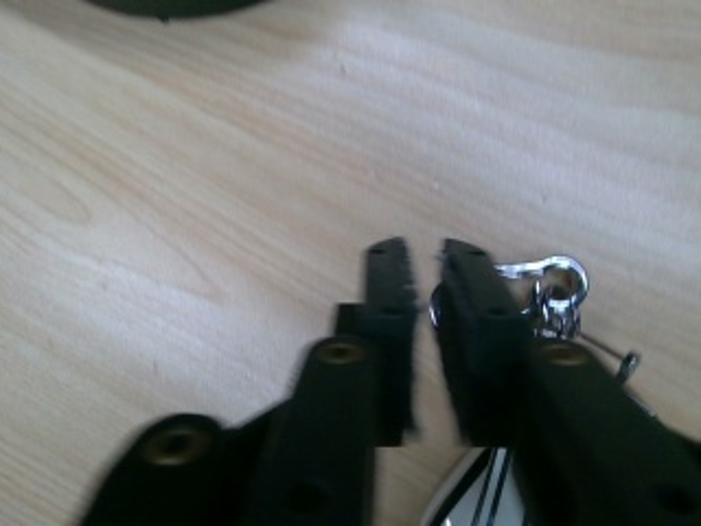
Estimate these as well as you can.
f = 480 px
**Question:** I'd like to know the distance between the spot at pixel [312, 202] and the spot at pixel [487, 84]. In centimeters, please.
**Answer:** 6.5

**Question:** Does the gap between the lens and the spot at pixel [465, 97] exceed 40 cm? Write 1 for yes and 0 for no.
**Answer:** 0

**Question:** does the spot at pixel [423, 196] exceed 23 cm in distance from the camera
Write 1 for yes and 0 for no.
**Answer:** 0

**Question:** Could you estimate how far the spot at pixel [312, 202] is from the camera? In centimeters, please.
**Answer:** 14.8

**Question:** Which is nearest the camera out of the spot at pixel [667, 380] and the spot at pixel [301, 443]?
**Answer:** spot at pixel [301, 443]

